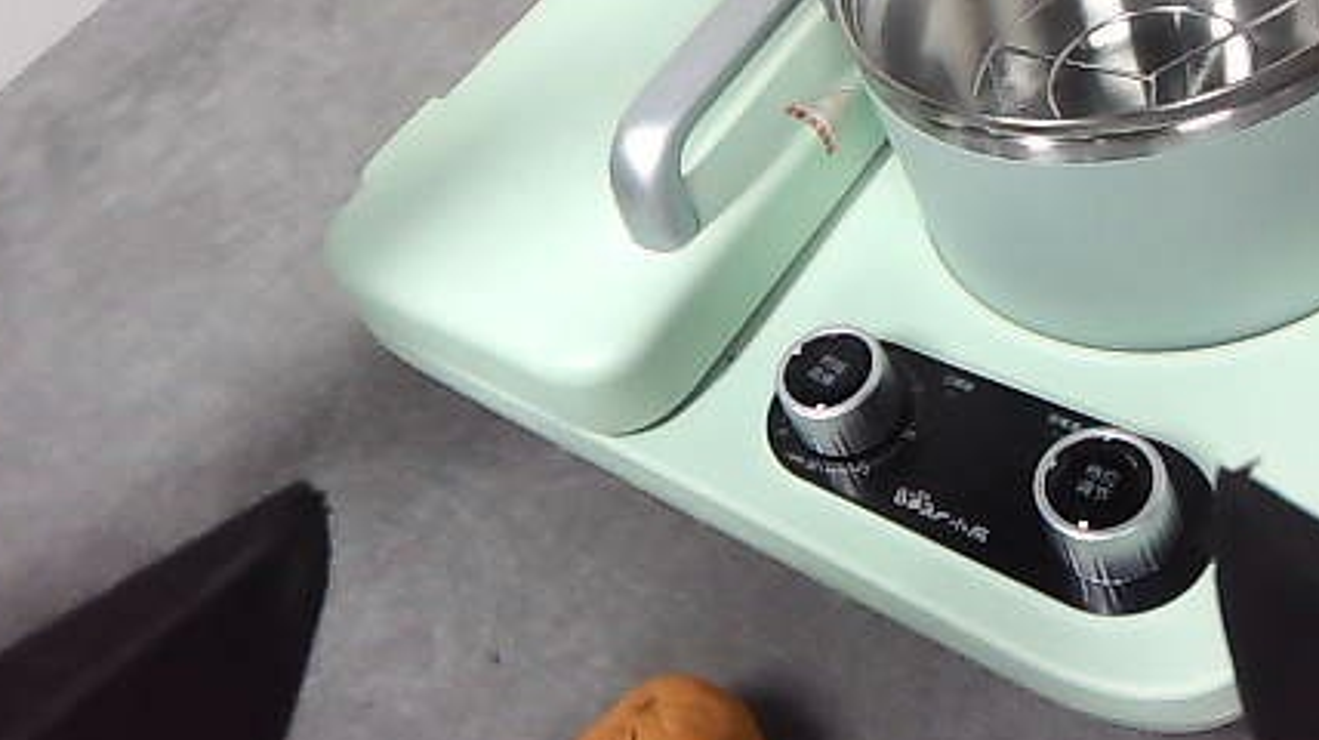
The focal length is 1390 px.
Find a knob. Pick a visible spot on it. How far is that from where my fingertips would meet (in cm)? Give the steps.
Where the fingertips would meet: pixel (778, 523), depth ≈ 12.3 cm
Knob: pixel (1101, 488), depth ≈ 34.3 cm
Ahead = object depth - fingertip depth = 34.3 - 12.3 = 22.0 cm
Right of the fingertips ≈ 8.1 cm
Down from the fingertips ≈ 4.4 cm
Distance = sqrt(ahead^2 + right^2 + down^2) = sqrt(22.0^2 + 8.1^2 + 4.4^2) = 23.9 cm
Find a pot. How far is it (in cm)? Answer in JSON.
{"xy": [1218, 149], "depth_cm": 32.9}
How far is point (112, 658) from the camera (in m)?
0.090
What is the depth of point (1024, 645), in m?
0.343
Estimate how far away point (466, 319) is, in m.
0.447
